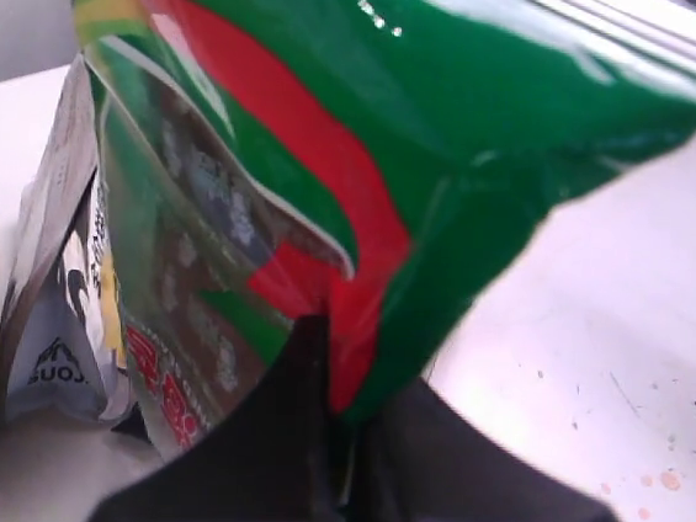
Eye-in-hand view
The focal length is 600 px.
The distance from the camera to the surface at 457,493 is 6.0 centimeters.
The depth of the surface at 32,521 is 31.3 centimeters.
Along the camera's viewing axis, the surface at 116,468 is 33.7 centimeters out.
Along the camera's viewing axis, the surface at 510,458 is 7.0 centimeters out.
